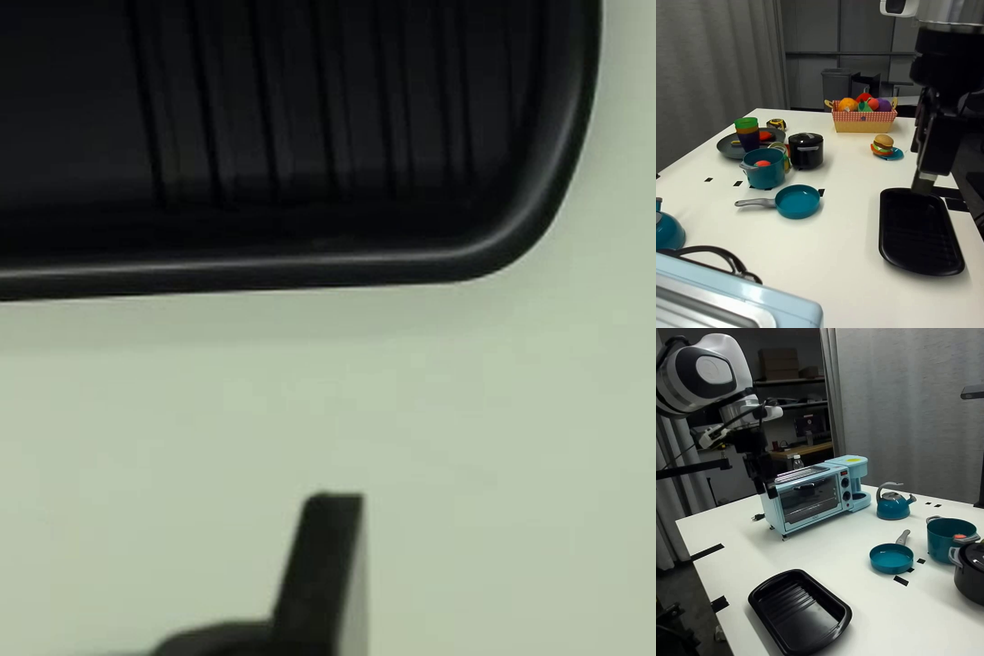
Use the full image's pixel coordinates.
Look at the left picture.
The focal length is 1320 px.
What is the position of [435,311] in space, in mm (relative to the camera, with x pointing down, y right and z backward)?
(-5, 34, -408)

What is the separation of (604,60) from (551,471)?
130 mm

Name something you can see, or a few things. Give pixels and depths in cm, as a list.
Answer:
- black tray (112,9): 39.1 cm

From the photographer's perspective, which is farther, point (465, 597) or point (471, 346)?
point (465, 597)

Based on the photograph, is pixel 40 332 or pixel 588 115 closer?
pixel 588 115

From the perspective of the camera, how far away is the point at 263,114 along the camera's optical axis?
1.292 feet

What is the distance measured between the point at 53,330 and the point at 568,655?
0.20 meters

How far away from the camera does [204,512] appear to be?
1.461ft

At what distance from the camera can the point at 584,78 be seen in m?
0.35

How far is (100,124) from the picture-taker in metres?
0.40

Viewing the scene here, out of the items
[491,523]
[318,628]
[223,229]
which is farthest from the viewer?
[491,523]

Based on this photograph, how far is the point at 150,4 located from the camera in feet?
1.28

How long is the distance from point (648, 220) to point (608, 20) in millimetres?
59

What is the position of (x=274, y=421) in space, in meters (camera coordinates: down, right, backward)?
(0.030, -0.016, -0.429)

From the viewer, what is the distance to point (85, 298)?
427mm

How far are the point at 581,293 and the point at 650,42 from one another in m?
0.08

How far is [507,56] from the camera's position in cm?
37.3

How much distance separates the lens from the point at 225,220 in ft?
1.31
